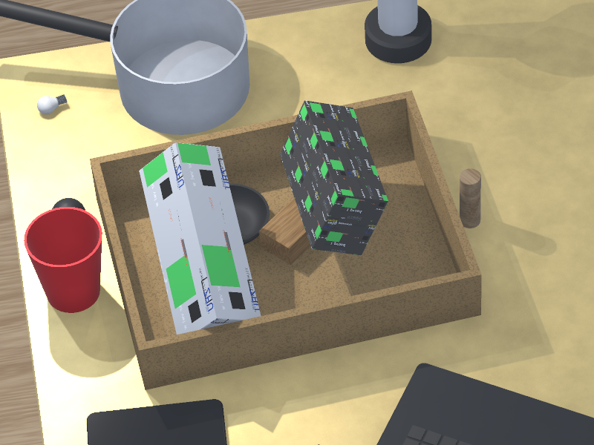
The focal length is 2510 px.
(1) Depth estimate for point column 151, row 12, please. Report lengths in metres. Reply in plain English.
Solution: It's about 3.18 m away.
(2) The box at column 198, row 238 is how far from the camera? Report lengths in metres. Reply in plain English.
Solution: That's 2.85 m.
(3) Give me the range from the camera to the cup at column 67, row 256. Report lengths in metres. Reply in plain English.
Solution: Maybe 2.97 m.
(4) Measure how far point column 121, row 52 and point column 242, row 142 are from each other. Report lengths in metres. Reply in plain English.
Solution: About 0.23 m, straight-line.
